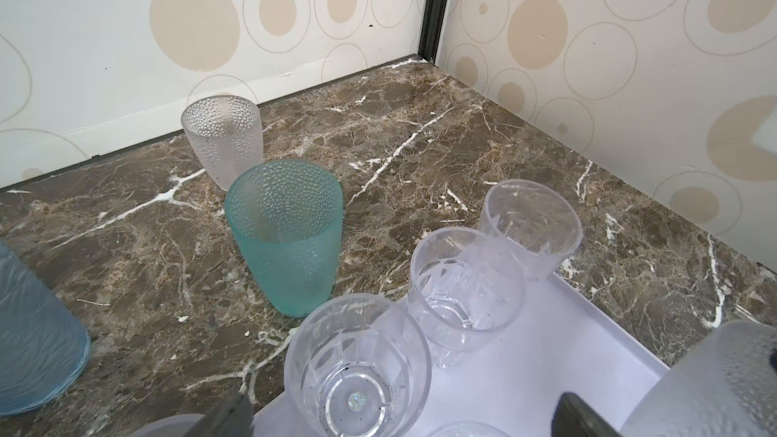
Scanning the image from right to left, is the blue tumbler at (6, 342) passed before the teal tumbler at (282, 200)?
No.

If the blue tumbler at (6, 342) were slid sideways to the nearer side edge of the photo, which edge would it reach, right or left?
Left.

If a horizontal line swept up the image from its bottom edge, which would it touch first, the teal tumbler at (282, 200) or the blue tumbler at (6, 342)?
The blue tumbler.

